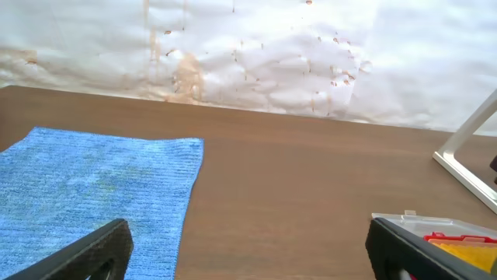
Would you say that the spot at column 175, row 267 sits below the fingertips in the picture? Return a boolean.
True
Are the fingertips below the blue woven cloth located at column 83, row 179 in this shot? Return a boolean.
True
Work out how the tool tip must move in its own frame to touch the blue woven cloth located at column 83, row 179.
23.7 cm to the left / 13.0 cm down / 20.3 cm forward
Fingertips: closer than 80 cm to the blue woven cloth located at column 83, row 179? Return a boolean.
True
